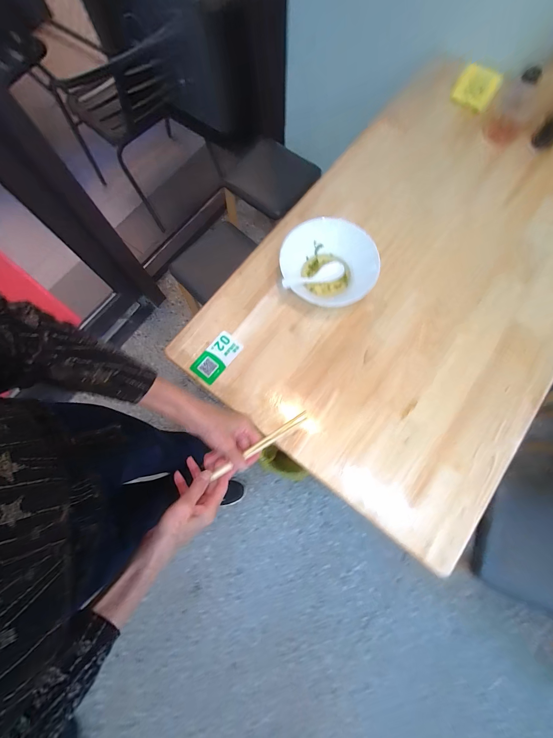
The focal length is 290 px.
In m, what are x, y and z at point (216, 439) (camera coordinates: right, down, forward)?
(-0.085, 0.101, 0.416)

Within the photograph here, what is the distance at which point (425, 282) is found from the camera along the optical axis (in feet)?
2.171

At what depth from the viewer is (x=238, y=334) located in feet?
2.041

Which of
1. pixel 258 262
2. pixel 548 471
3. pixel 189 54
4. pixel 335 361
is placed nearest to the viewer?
pixel 335 361

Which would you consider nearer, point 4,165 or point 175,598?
point 4,165

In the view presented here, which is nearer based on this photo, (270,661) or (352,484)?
(352,484)

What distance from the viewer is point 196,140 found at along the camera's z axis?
4.971 ft

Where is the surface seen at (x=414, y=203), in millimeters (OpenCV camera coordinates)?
(333, -398, 703)

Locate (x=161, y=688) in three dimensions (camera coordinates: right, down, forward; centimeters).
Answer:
(-41.2, 114.4, 104.3)

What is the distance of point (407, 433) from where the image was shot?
22.39 inches

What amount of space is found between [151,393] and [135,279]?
1.113 m

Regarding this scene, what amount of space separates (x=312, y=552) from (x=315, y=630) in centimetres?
26.2

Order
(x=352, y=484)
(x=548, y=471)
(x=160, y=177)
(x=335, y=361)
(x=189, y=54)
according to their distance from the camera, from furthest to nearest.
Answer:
1. (x=160, y=177)
2. (x=548, y=471)
3. (x=189, y=54)
4. (x=335, y=361)
5. (x=352, y=484)

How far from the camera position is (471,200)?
2.406 ft

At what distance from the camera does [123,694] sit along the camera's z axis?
3.388ft

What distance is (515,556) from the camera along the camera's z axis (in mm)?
960

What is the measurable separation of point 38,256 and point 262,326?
6.041 feet

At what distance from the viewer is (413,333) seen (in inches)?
24.43

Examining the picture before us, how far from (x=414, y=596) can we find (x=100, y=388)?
4.412ft

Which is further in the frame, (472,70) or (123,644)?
(123,644)

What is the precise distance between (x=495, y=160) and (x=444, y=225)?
25.5cm

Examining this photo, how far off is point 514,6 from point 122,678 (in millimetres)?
2469

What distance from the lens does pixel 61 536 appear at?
26.7 cm
